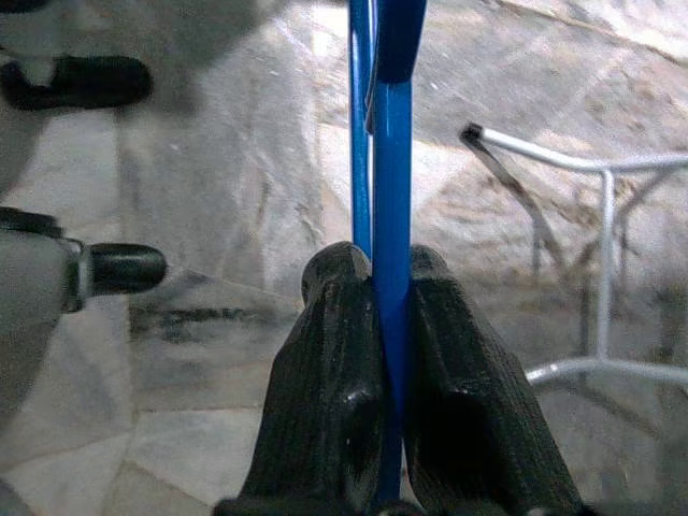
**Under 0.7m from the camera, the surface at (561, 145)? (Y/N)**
N.

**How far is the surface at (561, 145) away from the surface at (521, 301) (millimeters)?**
Roughly 324mm.

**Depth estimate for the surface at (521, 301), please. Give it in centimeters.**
Roughly 84cm.

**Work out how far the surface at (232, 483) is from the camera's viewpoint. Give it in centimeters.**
Roughly 69cm.

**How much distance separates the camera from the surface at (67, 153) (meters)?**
Roughly 0.62m.

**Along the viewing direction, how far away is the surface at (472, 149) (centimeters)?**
Roughly 81cm.

